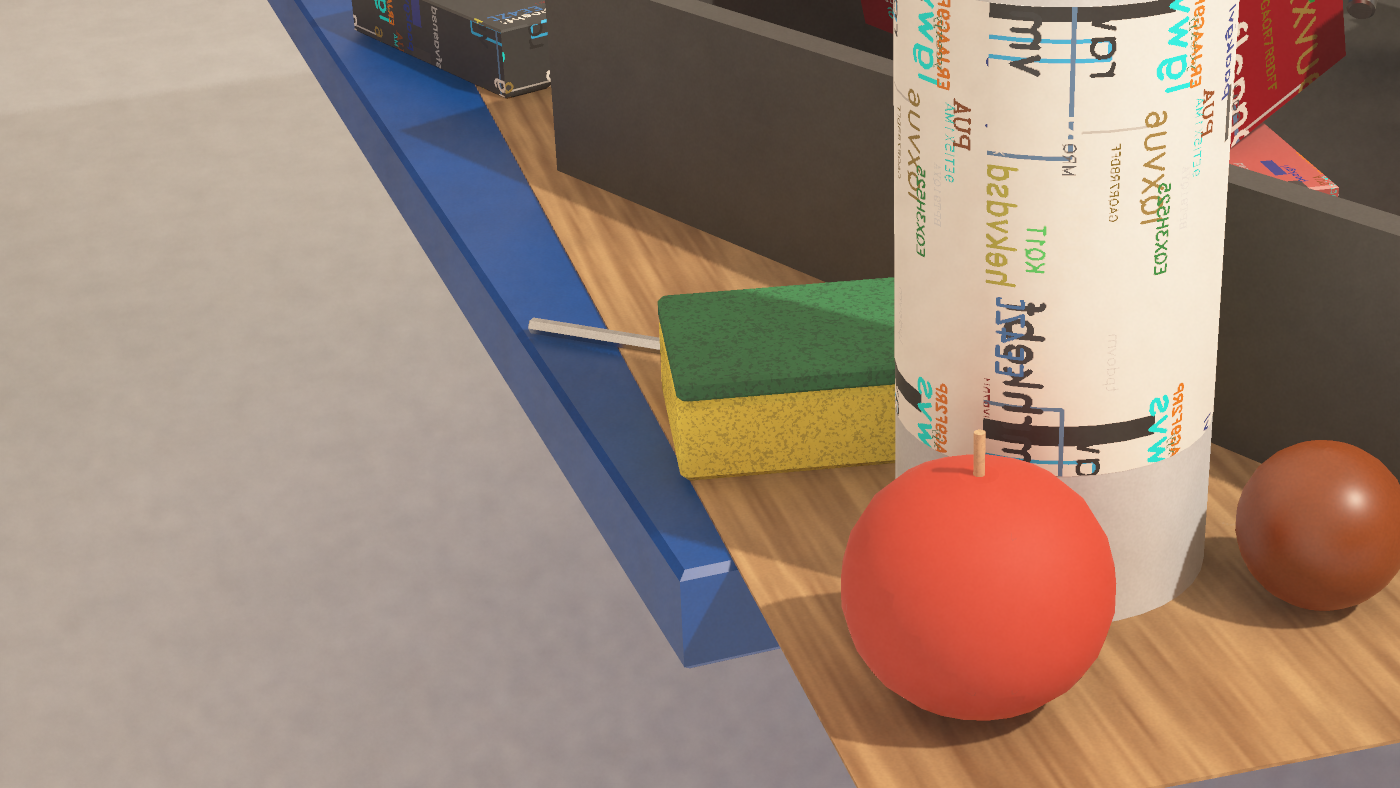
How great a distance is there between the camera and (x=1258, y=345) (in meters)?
0.603

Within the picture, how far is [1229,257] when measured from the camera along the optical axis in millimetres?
602

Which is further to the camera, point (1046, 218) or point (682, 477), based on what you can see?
point (682, 477)

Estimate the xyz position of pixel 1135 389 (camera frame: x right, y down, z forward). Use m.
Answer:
(0.098, -0.001, 0.522)

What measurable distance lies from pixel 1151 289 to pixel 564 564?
1.347m

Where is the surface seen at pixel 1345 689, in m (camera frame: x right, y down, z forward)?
(0.144, 0.066, 0.518)

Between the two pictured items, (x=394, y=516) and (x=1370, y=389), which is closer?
(x=1370, y=389)

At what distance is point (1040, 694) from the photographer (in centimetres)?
49.4

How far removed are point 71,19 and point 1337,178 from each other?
8.986ft

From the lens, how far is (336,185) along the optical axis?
2.620 metres

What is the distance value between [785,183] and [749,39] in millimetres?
47

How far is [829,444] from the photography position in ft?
2.024

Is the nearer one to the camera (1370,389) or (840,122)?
(1370,389)

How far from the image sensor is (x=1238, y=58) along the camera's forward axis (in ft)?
2.367

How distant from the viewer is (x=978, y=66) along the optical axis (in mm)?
494

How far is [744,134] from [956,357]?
0.234 metres

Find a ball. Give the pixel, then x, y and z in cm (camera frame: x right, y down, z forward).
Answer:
(1321, 525), at (14.1, 3.0, 52.5)

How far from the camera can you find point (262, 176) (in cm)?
265.6
